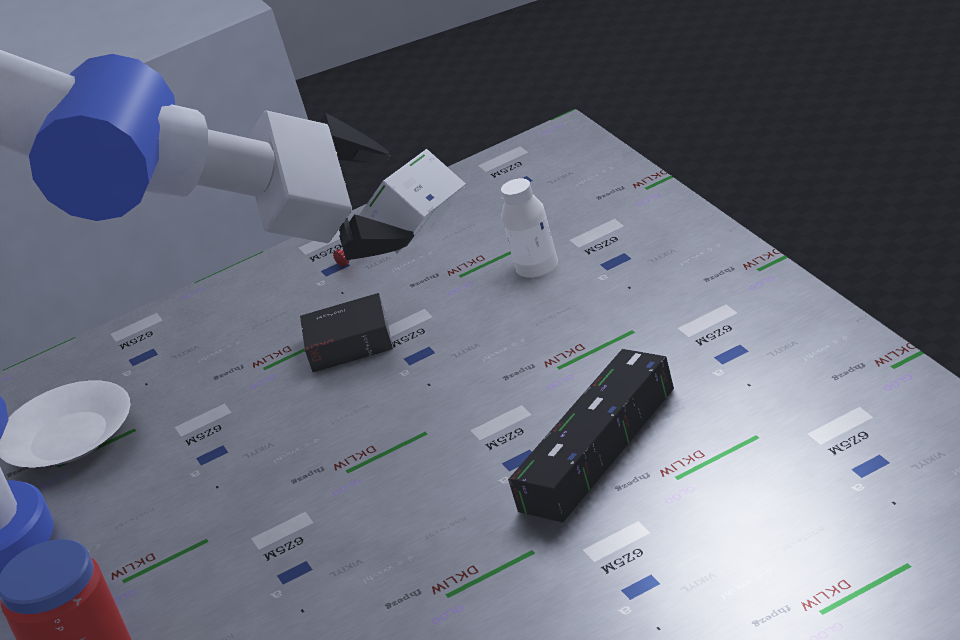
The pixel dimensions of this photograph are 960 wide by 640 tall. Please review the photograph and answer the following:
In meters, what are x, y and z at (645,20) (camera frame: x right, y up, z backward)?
(0.364, 0.660, -4.669)

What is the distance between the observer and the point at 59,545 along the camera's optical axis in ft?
5.777

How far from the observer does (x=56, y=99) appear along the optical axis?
158.6 centimetres

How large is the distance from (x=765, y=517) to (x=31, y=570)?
60.9 centimetres

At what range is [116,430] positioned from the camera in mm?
2091

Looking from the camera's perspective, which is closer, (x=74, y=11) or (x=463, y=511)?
(x=463, y=511)

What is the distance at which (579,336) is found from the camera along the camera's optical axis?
2.066 m

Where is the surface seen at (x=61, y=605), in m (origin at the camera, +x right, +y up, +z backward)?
(-0.339, -0.231, -1.716)

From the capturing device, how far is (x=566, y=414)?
6.221 feet

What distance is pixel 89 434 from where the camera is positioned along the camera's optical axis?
212.8cm

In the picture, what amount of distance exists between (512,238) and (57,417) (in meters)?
0.500

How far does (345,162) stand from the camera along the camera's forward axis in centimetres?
445.8

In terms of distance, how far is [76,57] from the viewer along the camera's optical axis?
3500 mm

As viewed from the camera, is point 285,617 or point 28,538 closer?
point 285,617

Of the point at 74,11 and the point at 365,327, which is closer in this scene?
the point at 365,327

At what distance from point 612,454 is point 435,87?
2.846 m

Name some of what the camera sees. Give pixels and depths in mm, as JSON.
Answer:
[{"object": "plate", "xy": [64, 424], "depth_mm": 2156}, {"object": "box", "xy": [345, 332], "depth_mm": 2122}]

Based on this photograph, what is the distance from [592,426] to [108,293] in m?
1.846
